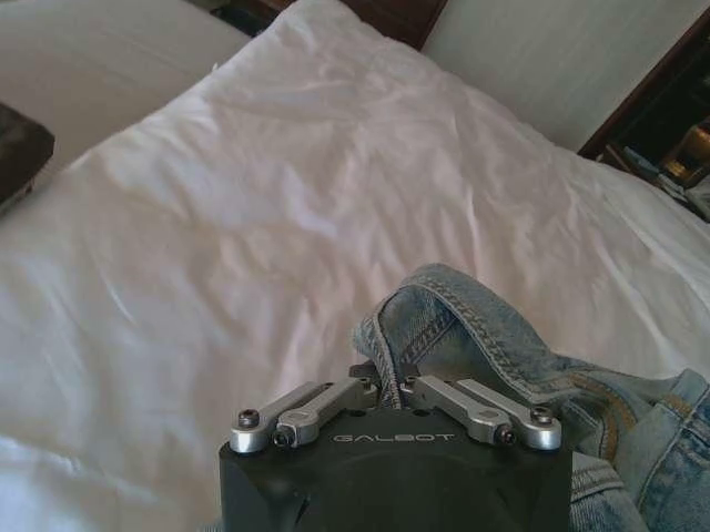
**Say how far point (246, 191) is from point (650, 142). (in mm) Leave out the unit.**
3629

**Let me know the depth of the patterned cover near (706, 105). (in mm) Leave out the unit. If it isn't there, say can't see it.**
can't see it

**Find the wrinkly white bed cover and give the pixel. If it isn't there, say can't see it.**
(256, 212)

